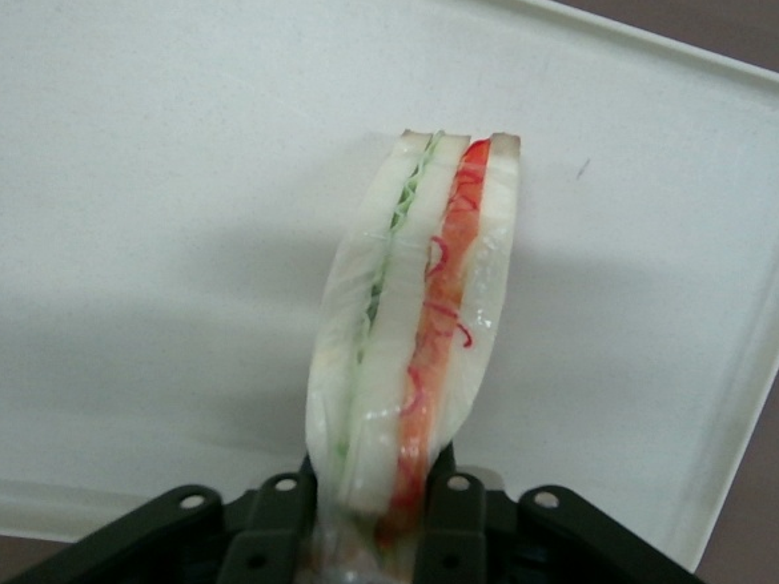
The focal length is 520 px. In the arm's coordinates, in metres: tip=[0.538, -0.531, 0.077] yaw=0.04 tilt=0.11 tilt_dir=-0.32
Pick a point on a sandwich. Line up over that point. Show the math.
Sandwich: pixel (412, 338)
Going straight down, the gripper lands at: (390, 443)
Gap right in the picture ~ 0.006 m
Gap up in the picture ~ 0.042 m
Picture right, in the arm's axes = (cos(yaw), sin(yaw)) = (cos(0.04), sin(0.04)) = (0.999, 0.040)
Picture up, in the arm's axes = (-sin(yaw), cos(yaw)) = (-0.040, 0.999)
Move = gap right * picture right + gap up * picture up = 0.006 * (0.999, 0.040) + 0.042 * (-0.040, 0.999) = (0.004, 0.042) m
Target = tip + move = (0.538, -0.531) + (0.004, 0.042) = (0.542, -0.489) m
Length of the move = sqrt(0.004**2 + 0.042**2) = 0.042 m
Already lined up (within 0.02 m)? 0.042 >= 0.02, so no
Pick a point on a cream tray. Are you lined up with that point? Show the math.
Cream tray: pixel (159, 152)
Going straight down, the gripper lands at: (390, 443)
Gap right in the picture ~ -0.085 m
Gap up in the picture ~ 0.093 m
Picture right, in the arm's axes = (cos(yaw), sin(yaw)) = (cos(0.04), sin(0.04)) = (0.999, 0.040)
Picture up, in the arm's axes = (-sin(yaw), cos(yaw)) = (-0.040, 0.999)
Move = gap right * picture right + gap up * picture up = -0.085 * (0.999, 0.040) + 0.093 * (-0.040, 0.999) = (-0.089, 0.090) m
Target = tip + move = (0.538, -0.531) + (-0.089, 0.090) = (0.449, -0.441) m
Length of the move = sqrt((-0.089)**2 + 0.090**2) = 0.127 m
Lined up (within 0.02 m)? 0.127 >= 0.02, so no
